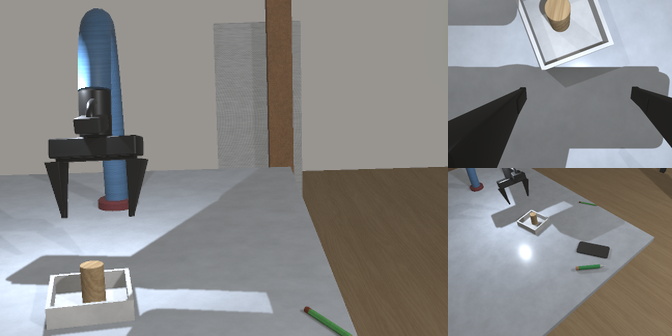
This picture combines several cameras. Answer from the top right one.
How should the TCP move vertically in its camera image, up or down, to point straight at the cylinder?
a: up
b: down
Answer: a
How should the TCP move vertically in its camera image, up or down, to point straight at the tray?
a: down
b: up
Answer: b
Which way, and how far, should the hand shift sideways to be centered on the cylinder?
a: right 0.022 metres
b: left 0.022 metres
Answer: b
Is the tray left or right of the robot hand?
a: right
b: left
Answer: a
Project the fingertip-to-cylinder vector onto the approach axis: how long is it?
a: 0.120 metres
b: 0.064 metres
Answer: b
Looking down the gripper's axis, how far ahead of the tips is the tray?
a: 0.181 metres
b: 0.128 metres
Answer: b
